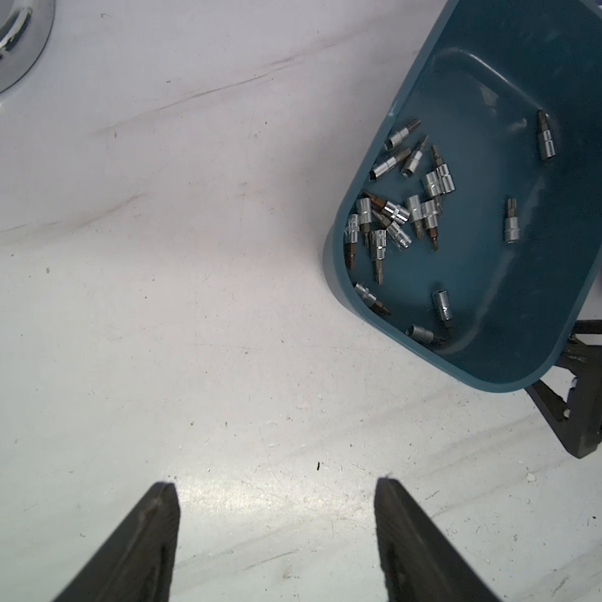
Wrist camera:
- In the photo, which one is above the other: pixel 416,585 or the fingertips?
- In the photo, the fingertips are above pixel 416,585.
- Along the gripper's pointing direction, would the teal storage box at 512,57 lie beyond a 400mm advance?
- nope
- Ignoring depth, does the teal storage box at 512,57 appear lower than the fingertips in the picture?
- Nope.
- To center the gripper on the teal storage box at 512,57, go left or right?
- Right, judging by the image.
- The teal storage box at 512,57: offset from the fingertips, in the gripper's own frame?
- You'd move 200mm to the right, 129mm up and 257mm forward.
